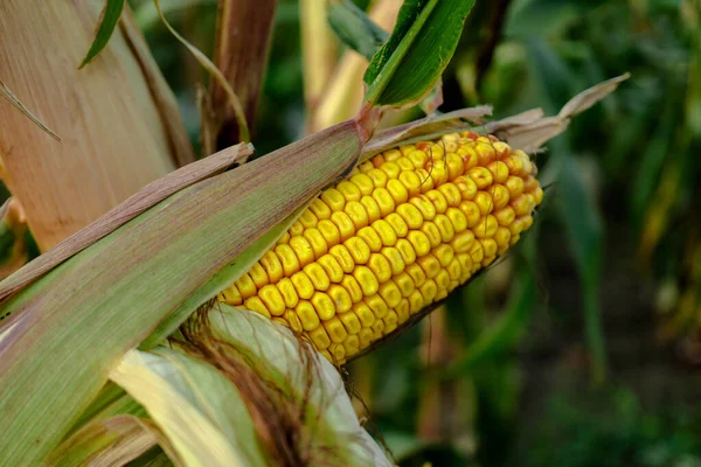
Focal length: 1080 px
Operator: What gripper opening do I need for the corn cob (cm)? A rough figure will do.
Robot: 6 cm.
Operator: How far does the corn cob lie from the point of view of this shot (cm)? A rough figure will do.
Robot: 40 cm.
